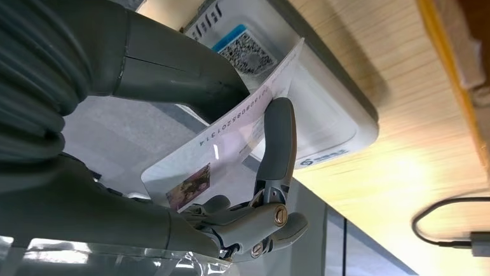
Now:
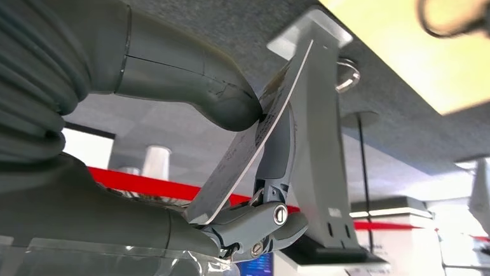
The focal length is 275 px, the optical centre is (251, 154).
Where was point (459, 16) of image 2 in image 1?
[447, 234]
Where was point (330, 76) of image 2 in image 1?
hidden
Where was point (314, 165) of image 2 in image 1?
[294, 270]
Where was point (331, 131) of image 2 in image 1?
[316, 233]
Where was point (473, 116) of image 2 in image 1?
hidden
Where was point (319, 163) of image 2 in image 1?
[299, 268]
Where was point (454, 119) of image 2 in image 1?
hidden
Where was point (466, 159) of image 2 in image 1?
hidden
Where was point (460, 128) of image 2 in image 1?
hidden
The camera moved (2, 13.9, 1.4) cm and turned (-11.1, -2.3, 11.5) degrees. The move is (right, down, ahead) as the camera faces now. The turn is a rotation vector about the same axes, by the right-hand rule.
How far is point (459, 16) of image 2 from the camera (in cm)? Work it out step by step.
In image 1: (447, 234)
Lens distortion: small
With the camera's turn undone = (447, 234) rotated by (11.1, 2.3, -11.5) degrees = (466, 139)
Shift in y = 139 - 16 = 123 px
Pixels from centre = 139 - 154 = -15 px
Depth = (focal length · move down - pixels from centre · move ahead) / shift = (275 · 13.9 - (-15) · 1.4) / 123 = (3822.5 - (-21)) / 123 = 3843.5 / 123 = 31.2 cm
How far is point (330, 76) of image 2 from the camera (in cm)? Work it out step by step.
In image 1: hidden, so can't triangulate
Depth ≈ 127.0 cm
